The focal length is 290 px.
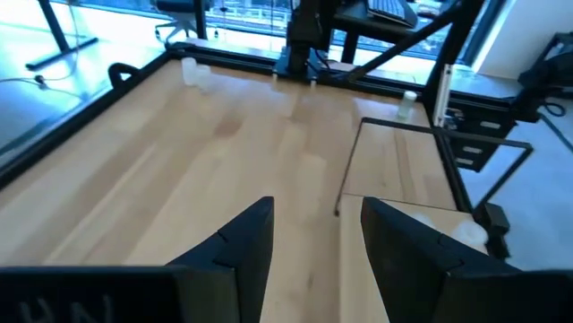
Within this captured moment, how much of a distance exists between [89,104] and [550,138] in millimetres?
2992

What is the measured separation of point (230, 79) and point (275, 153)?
323 millimetres

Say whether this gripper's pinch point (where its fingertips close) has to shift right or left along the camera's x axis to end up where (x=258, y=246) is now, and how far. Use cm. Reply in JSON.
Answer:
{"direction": "left", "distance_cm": 1.9}

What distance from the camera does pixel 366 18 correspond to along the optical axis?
1.09 meters

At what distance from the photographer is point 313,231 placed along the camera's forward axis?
0.44m

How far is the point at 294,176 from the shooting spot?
524 mm

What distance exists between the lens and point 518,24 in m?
2.77

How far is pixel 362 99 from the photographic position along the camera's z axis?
30.19 inches

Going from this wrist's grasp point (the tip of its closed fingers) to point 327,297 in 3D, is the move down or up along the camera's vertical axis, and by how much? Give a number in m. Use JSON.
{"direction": "down", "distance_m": 0.149}

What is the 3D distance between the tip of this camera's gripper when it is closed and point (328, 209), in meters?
0.37

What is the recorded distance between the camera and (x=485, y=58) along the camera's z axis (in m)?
3.03

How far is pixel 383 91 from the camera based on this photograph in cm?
78.6

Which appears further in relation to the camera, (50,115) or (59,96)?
(59,96)

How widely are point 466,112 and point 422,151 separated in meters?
0.27

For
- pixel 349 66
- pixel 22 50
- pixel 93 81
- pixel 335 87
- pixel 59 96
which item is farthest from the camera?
pixel 22 50

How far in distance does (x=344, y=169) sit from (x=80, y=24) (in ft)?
12.78

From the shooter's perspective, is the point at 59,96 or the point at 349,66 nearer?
the point at 349,66

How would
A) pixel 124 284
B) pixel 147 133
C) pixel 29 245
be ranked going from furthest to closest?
pixel 147 133 → pixel 29 245 → pixel 124 284

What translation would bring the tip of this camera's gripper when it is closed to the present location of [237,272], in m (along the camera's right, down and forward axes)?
(-0.021, 0.005, -0.046)

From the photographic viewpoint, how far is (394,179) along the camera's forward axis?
0.54 meters

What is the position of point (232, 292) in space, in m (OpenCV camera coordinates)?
(-0.012, 0.027, 0.061)

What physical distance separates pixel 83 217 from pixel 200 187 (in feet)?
0.56

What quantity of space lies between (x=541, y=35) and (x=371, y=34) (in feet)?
9.20

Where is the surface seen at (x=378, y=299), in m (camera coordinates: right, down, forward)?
(0.101, 0.152, 0.325)

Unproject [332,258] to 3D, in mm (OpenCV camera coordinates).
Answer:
(61, 133, 408)

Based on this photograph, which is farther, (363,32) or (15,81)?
(15,81)

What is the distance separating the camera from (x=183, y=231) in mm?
418
